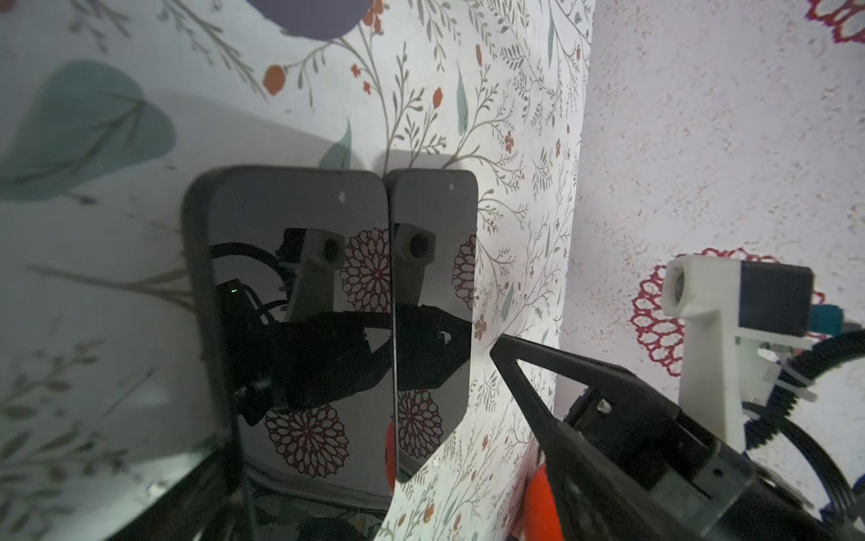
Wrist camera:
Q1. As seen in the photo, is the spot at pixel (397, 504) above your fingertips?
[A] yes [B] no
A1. B

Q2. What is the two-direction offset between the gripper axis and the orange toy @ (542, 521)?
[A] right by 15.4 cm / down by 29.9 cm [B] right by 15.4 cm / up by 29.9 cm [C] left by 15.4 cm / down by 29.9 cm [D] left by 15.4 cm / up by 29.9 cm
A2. A

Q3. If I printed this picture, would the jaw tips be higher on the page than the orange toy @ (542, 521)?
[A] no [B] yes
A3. B

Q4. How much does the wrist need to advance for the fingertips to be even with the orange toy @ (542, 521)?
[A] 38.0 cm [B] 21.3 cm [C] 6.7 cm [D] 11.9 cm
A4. D

